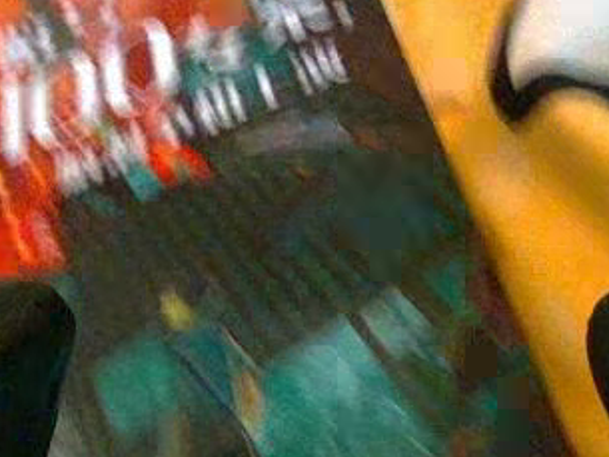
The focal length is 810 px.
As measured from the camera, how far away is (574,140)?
0.12 meters

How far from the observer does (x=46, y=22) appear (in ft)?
0.62

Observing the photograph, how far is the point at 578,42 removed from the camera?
0.11m

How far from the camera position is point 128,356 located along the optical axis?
0.13 meters

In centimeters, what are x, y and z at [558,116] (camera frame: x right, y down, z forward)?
(3.6, -1.6, 11.9)

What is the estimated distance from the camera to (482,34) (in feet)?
0.48

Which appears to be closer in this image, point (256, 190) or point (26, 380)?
point (26, 380)

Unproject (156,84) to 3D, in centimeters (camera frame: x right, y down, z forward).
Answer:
(-3.0, -2.9, 16.7)

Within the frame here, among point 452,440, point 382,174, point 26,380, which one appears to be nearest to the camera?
point 26,380

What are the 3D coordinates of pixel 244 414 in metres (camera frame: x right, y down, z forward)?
(-0.009, 0.028, 0.122)

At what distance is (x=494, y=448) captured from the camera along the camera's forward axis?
0.11 meters

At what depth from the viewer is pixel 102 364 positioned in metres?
0.13

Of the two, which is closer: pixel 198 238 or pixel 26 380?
pixel 26 380

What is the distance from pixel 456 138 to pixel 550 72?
0.075 ft

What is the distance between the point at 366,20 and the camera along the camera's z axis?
158 millimetres

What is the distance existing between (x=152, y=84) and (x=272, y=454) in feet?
0.28

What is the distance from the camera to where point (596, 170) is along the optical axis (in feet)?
0.38

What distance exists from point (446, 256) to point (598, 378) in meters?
0.03

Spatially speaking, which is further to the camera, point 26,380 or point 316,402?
point 316,402

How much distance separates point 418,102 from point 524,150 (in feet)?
0.08

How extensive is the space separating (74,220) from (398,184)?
62mm

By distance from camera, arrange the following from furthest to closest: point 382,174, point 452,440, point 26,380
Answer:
point 382,174 → point 452,440 → point 26,380
